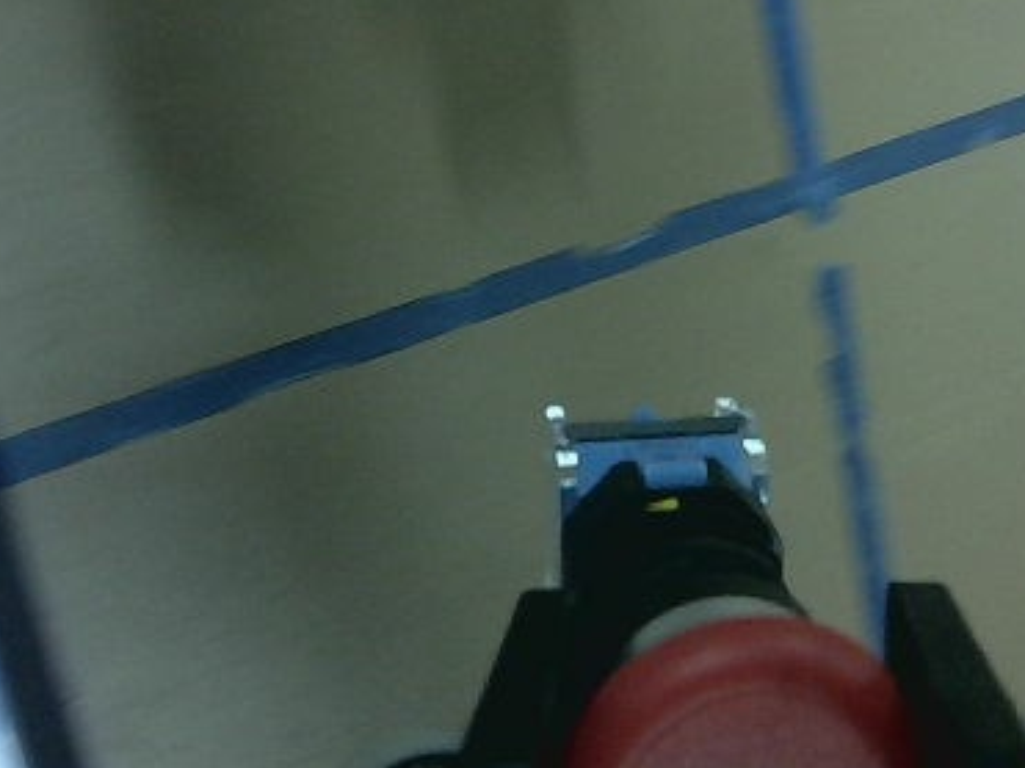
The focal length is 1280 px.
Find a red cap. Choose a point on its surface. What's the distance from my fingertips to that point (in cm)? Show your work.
Where the fingertips would meet: at (725, 660), depth: about 16.0 cm
Red cap: at (750, 741), depth: about 12.4 cm
Forward = object depth - fingertip depth = 12.4 - 16.0 = -3.6 cm
Right of the fingertips: about -0.1 cm
Down from the fingertips: about -0.5 cm
Straight-line distance = sqrt(forward^2 + right^2 + down^2) = sqrt((-3.6)^2 + (-0.1)^2 + (-0.5)^2) = 3.6 cm
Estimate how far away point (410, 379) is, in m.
0.30
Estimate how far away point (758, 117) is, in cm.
32.9
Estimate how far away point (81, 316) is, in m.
0.27
